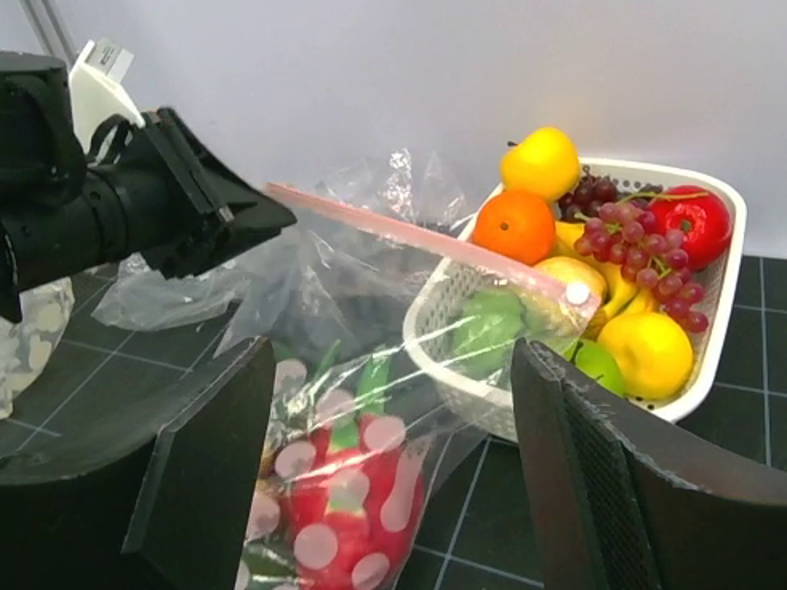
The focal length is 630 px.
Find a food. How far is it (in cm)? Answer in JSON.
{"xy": [514, 227], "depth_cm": 56.7}
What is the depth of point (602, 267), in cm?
56.9
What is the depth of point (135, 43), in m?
0.823
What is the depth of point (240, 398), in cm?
12.1
